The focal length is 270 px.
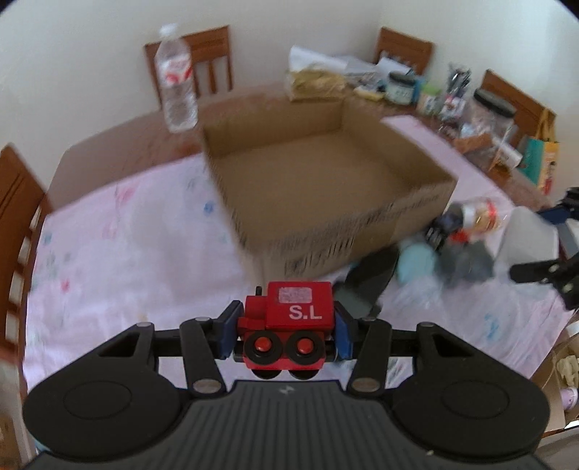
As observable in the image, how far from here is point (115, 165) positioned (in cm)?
41.6

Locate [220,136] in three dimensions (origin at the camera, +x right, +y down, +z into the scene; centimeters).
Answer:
(-9.5, -15.5, 36.1)

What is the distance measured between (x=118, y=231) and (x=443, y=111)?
70.8 cm

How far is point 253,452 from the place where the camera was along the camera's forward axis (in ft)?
0.127

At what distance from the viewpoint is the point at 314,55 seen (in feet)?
1.568

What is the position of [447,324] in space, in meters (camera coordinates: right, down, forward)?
(0.165, 0.084, 0.232)

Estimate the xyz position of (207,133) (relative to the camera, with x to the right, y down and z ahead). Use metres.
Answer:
(-0.112, -0.155, 0.347)

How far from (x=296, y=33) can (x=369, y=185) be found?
1.255 meters

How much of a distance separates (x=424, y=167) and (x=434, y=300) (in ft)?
0.590

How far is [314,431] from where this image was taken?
4.4 centimetres

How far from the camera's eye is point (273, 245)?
0.643ft

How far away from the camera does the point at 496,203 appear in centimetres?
28.8

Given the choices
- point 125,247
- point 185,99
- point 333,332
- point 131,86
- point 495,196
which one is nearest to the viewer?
point 333,332

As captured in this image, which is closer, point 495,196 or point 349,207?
point 349,207

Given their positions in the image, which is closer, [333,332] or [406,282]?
[333,332]

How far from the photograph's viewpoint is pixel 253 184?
0.341m

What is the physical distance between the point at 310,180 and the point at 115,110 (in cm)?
116.8

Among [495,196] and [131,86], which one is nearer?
[495,196]

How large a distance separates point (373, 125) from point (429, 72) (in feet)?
3.808

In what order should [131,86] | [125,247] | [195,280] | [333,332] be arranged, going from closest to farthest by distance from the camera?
[333,332]
[195,280]
[125,247]
[131,86]

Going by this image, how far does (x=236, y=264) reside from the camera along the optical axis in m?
0.279

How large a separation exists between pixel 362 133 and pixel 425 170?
0.454 feet

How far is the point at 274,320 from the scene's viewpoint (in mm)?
127
